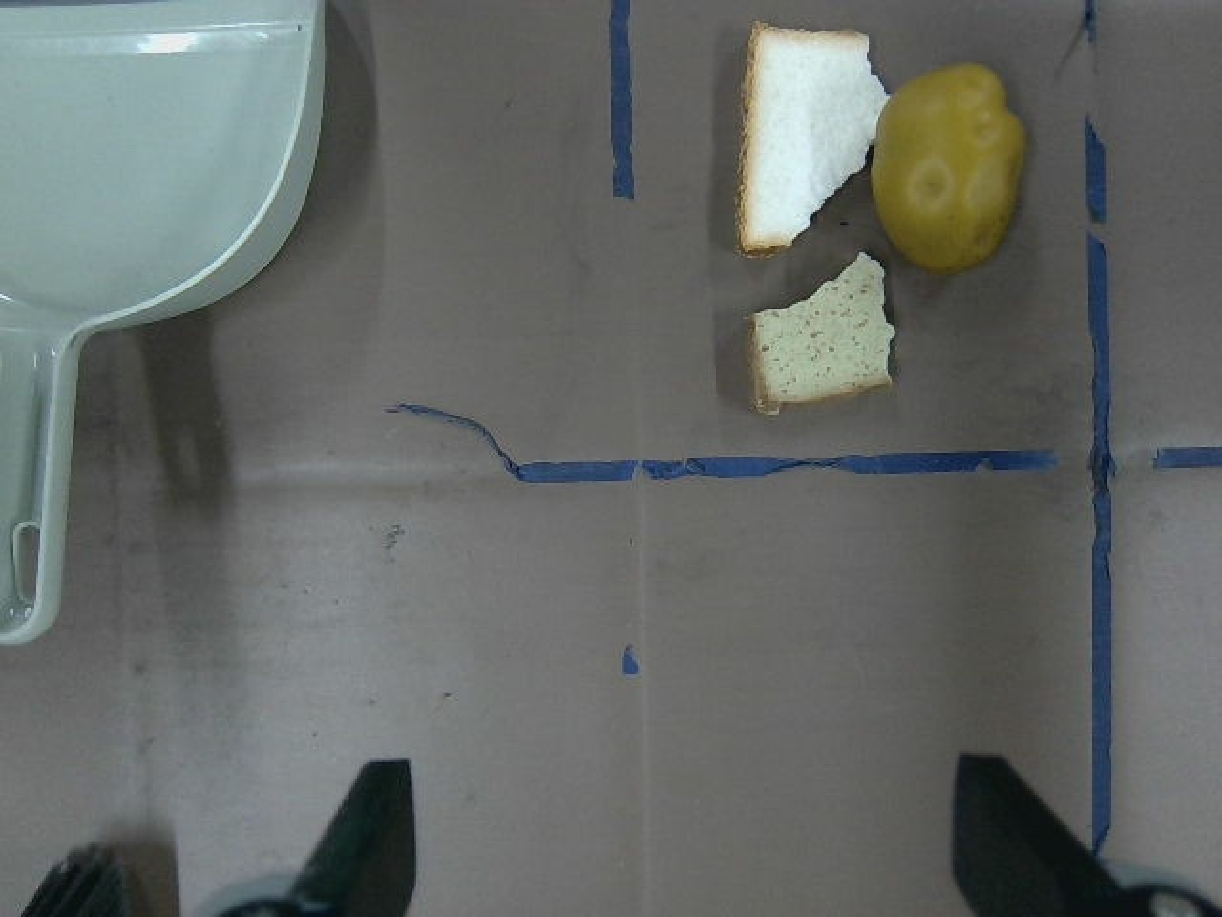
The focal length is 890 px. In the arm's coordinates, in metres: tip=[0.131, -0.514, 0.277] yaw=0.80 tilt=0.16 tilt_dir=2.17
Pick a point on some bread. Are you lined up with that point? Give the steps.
Bread: pixel (812, 90)
Going straight down, the gripper lands at: (624, 598)
Offset right in the picture ≈ 0.092 m
Offset up in the picture ≈ 0.241 m
Picture right, in the arm's axes = (cos(yaw), sin(yaw)) = (cos(0.80), sin(0.80)) = (0.697, 0.717)
Picture up, in the arm's axes = (-sin(yaw), cos(yaw)) = (-0.717, 0.697)
Move = offset right · picture right + offset up · picture up = 0.092 · (0.697, 0.717) + 0.241 · (-0.717, 0.697) = (-0.109, 0.234) m
New position = tip + move = (0.131, -0.514) + (-0.109, 0.234) = (0.022, -0.280) m
Distance to move = √((-0.109)² + 0.234²) = 0.258 m
Lined up (within 0.02 m)? 0.258 ≥ 0.02, so no
